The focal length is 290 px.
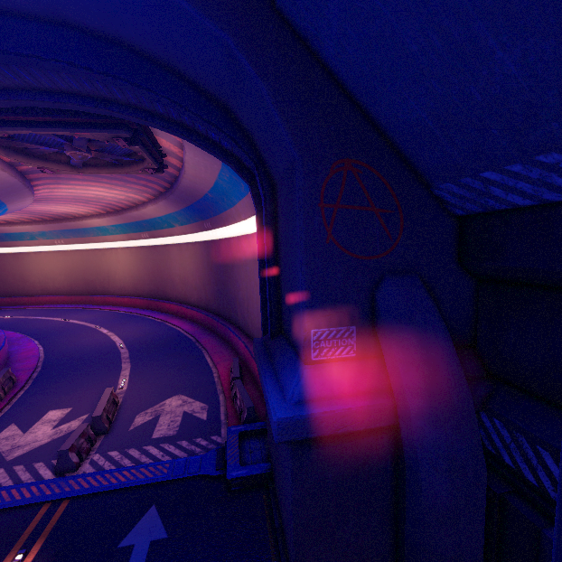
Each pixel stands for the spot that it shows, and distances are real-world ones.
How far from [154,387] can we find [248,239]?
9233 mm

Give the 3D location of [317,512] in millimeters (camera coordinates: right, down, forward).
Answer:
(693, 4367, 5414)

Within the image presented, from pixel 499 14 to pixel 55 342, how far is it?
30058mm

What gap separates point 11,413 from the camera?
1309 cm

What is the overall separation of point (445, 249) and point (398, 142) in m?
2.29

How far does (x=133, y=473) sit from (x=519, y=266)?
11438 mm

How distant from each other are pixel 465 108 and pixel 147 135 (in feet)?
39.6

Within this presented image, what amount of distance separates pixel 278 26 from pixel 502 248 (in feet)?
17.3

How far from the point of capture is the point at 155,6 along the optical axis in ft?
16.4

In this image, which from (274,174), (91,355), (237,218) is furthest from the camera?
(91,355)

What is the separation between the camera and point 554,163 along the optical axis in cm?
355

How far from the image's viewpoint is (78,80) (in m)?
7.64

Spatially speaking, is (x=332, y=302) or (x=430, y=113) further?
(x=332, y=302)

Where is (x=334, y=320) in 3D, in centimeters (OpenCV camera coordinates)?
(103, 75, 552)

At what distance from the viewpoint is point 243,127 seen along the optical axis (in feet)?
23.3

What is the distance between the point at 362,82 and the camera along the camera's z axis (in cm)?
468

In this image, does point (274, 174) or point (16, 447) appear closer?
point (274, 174)

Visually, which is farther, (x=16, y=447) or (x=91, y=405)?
(x=91, y=405)

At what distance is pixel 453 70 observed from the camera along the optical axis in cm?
353

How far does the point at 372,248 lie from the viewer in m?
5.50

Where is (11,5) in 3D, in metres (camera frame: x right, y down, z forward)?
(-5.53, -5.65, 6.00)

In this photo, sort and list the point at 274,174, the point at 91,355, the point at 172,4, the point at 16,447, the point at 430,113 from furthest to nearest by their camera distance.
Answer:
the point at 91,355 → the point at 16,447 → the point at 274,174 → the point at 172,4 → the point at 430,113

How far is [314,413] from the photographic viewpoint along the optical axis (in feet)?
16.1
